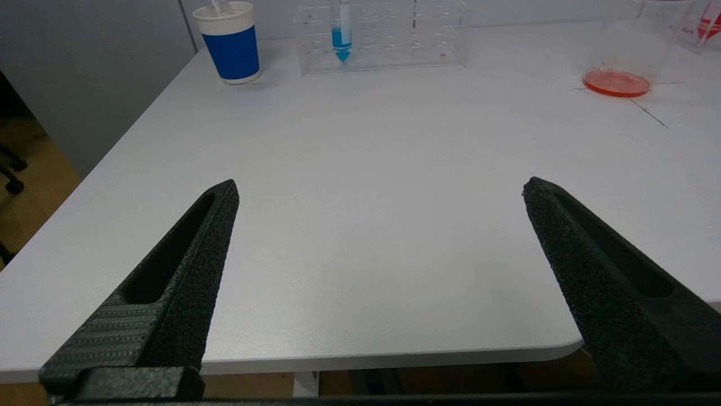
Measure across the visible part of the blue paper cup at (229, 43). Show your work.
True size ≈ 6.4 cm
Edge pixels: (208, 48), (255, 38)
Size in the image = √((255 - 208)² + (48 - 38)²) = 48 px
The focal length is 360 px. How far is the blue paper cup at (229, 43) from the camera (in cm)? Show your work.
Distance = focal length · true size / size in the image = 360 · 6.4 / 48 = 48.0 cm
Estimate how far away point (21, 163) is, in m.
1.819
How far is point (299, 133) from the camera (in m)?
0.408
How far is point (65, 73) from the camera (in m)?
0.777
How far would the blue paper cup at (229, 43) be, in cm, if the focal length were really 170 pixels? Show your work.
Distance = focal length · true size / size in the image = 170 · 6.4 / 48 = 22.7 cm
